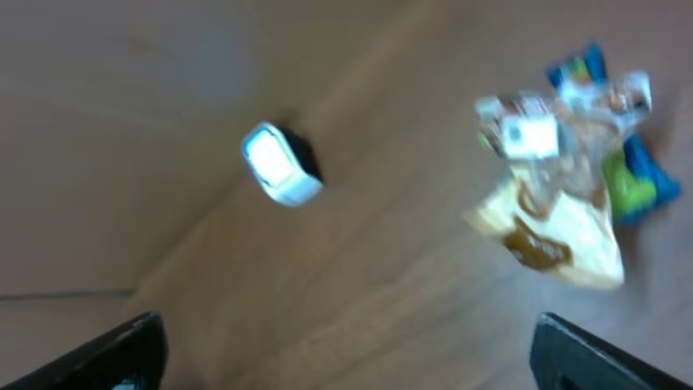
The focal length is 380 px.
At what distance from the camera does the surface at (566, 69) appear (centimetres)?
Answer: The camera is 45.4cm from the surface at (566, 69).
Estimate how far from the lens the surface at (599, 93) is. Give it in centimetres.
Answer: Looks like 32.7cm.
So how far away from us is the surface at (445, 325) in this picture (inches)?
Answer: Somewhere near 20.1in.
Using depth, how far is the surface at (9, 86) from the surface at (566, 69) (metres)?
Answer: Somewhere around 0.717m.
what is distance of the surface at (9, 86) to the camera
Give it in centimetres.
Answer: Looks like 50.0cm.
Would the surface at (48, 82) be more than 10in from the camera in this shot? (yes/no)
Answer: yes
